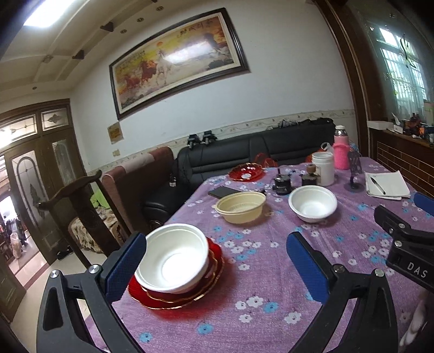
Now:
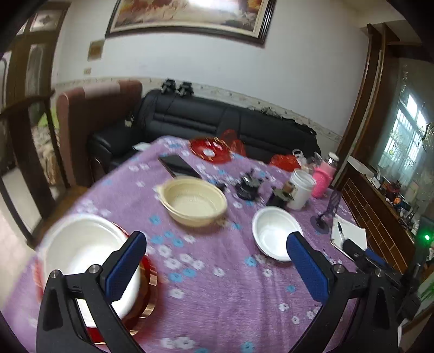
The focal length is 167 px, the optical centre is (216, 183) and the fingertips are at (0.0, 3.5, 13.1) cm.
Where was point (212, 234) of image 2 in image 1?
[263, 223]
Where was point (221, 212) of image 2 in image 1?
[262, 203]
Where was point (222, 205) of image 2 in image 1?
[263, 199]
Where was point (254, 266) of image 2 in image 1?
[301, 232]
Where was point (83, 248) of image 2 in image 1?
[165, 253]
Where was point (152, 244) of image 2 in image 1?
[218, 243]
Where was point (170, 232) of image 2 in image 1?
[231, 232]
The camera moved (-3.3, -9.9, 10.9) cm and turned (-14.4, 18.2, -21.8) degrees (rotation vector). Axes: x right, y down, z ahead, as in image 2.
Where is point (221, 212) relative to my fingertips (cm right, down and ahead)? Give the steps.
Match in image 1: (262, 203)
Lens distortion: small
Without the rotation = (262, 203) rotated by (14.4, -18.2, 21.8) degrees = (206, 167)
Shift in y = 167 − 212 = -45 px
Pixels from centre = 167 − 183 = -16 px
Depth = (focal length × move down − pixels from centre × move ahead) / shift = (167 × (-9.9) − (-16) × 10.9) / (-45) = (-1653.3 − (-174.4)) / (-45) = -1478.9 / (-45) = 32.9 cm
Right of the camera = (x − centre x) × depth / focal length = (221 − 216) × 32.9 / 167 = 1.0 cm
Down from the camera = (y − centre y) × depth / focal length = (212 − 183) × 32.9 / 167 = 5.7 cm
Offset = (right, down, depth) − fingertips = (1.0, 5.7, 32.9) − (0.0, 3.5, 13.1) = (1.0, 2.2, 19.8) cm
Between the fingers? no
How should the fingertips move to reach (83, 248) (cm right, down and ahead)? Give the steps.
Match in image 1: (165, 253)
Lens distortion: too large to triangulate
Depth by eye ≈ 18.7 cm
Right of the camera ≈ -21.2 cm
Down from the camera ≈ 10.2 cm
Offset = (right, down, depth) − fingertips = (-21.2, 10.2, 18.7) − (0.0, 3.5, 13.1) = (-21.2, 6.7, 5.6) cm
Between the fingers? no
